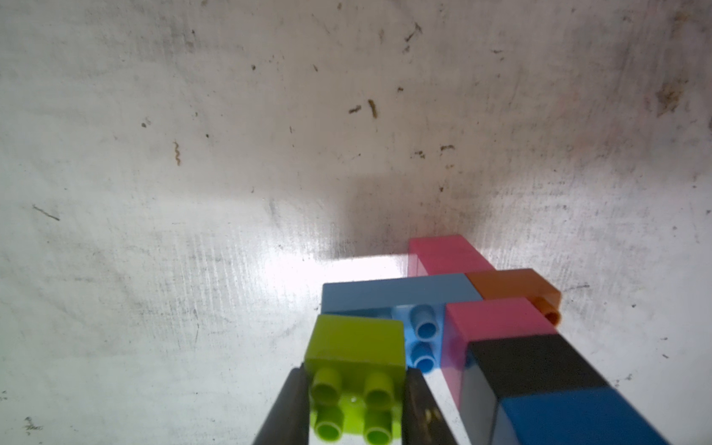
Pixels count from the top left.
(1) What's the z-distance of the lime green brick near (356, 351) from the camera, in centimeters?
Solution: About 8.9 cm from the camera.
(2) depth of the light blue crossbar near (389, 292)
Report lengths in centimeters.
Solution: I'd estimate 11.9 cm.
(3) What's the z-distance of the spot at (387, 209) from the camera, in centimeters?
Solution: Roughly 15.5 cm from the viewpoint.
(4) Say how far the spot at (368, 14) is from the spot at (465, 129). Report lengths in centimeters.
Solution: Around 6.8 cm, point to point.
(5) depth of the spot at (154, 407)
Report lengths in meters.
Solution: I'd say 0.188 m.
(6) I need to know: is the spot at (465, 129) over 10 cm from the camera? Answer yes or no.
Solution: yes
